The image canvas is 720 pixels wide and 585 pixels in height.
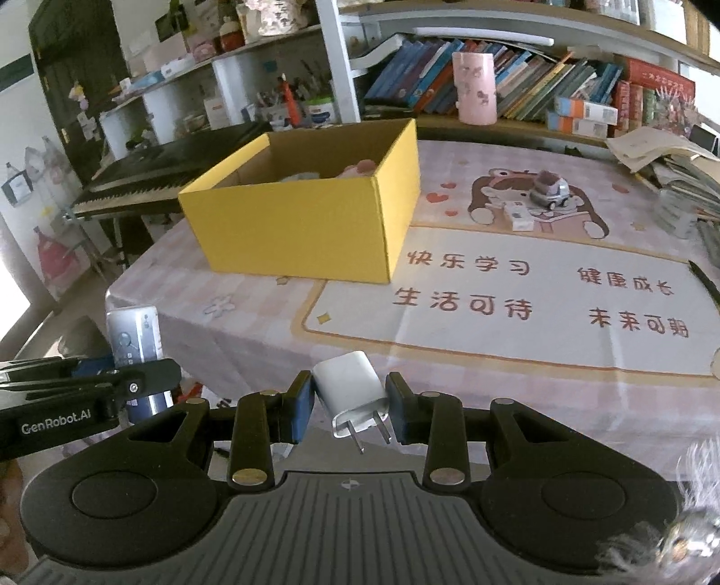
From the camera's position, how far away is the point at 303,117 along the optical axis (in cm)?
86.1

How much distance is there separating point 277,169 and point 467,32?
0.509 meters

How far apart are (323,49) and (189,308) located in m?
0.894

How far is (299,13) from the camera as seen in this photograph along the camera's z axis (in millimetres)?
581

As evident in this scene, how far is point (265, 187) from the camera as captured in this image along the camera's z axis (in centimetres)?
29.5

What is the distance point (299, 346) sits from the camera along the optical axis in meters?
0.298

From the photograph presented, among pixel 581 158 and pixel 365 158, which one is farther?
pixel 581 158

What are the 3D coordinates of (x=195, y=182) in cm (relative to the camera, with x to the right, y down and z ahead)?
(-18.3, -14.0, 35.8)

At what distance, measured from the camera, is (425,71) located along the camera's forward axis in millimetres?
628

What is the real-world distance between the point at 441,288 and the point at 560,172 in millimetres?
399

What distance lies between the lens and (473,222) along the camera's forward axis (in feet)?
1.307

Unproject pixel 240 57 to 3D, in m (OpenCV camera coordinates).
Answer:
(-0.339, -0.756, 0.817)

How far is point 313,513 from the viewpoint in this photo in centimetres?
4.7

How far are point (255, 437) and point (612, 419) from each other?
270mm

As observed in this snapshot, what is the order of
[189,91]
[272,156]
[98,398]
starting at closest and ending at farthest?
[98,398] → [272,156] → [189,91]

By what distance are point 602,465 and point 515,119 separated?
0.795m

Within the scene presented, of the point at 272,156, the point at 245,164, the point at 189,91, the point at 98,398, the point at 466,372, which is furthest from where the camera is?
the point at 189,91

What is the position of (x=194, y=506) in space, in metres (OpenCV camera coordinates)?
(-0.026, 0.036, 0.045)

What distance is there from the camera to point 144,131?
3.457 ft

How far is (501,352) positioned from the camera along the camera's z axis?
0.255 meters

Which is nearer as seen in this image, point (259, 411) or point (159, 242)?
point (259, 411)

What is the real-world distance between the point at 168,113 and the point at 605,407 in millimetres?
1449

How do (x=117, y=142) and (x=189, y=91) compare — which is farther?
(x=117, y=142)
